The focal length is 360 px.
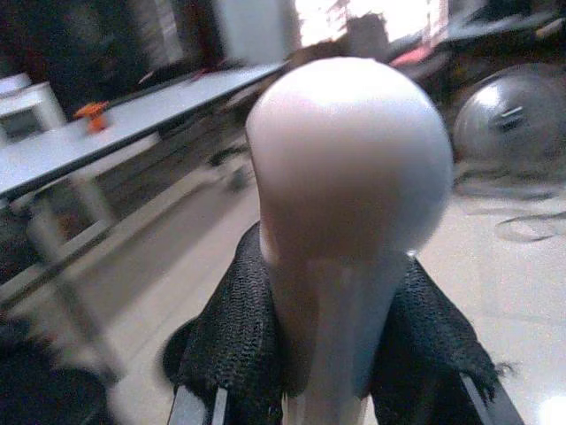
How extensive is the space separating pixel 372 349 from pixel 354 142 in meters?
0.037

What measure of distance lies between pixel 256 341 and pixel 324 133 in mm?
35

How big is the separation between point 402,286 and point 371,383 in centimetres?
2.3

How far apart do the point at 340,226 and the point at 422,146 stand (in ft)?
0.056

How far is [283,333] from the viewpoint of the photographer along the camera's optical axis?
0.063 m

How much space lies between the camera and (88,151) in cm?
98.4

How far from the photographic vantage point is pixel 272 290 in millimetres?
60

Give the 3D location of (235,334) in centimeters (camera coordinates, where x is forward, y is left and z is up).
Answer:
(6.1, 0.9, -2.0)

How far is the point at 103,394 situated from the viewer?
0.871 m

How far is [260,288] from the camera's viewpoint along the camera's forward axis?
65 millimetres

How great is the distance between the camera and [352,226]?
0.056 m

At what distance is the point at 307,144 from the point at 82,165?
1.063m

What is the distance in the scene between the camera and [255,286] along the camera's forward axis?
6.5 centimetres

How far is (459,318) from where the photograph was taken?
6.7cm

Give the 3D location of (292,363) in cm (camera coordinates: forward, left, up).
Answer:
(6.7, -0.1, -2.8)

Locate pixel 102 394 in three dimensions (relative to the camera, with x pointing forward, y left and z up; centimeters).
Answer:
(86.6, 44.4, -43.9)

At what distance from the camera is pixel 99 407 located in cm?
84.8
